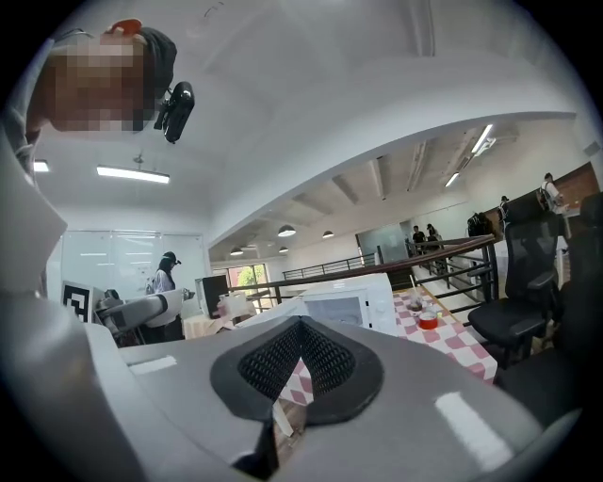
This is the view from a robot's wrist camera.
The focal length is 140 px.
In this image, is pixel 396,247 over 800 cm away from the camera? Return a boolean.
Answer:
false
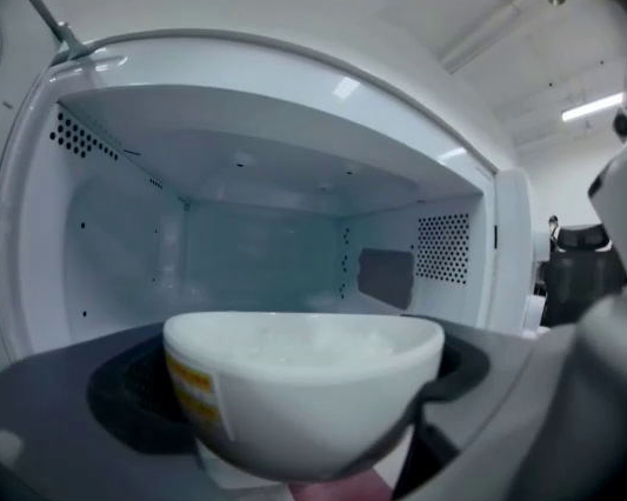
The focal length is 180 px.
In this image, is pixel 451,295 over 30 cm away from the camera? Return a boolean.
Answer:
false
